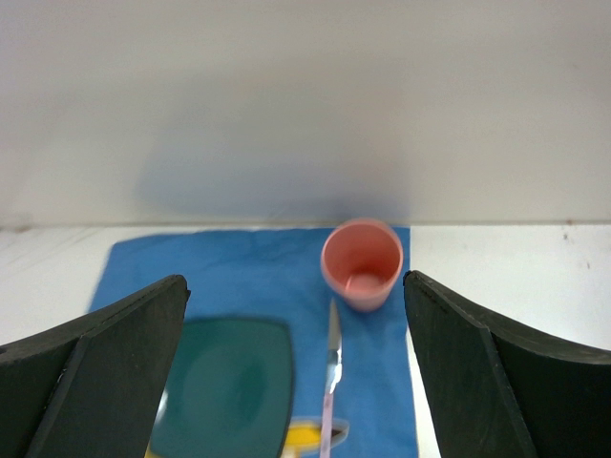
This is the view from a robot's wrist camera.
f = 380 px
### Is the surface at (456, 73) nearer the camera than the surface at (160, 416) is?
Yep

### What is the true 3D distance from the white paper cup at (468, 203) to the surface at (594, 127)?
I can't tell, because I don't see any white paper cup.

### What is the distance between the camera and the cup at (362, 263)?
The depth is 19.9 inches.

